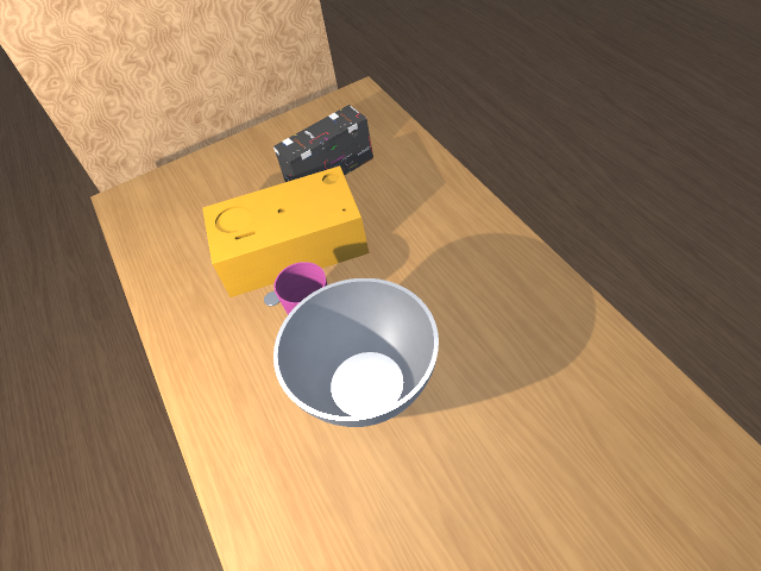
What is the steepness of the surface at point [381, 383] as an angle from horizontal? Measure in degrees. 0°
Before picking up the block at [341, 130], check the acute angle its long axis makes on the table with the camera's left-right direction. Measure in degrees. 37°
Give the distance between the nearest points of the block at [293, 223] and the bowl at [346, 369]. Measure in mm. 112 mm
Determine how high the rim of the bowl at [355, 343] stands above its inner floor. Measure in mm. 88 mm
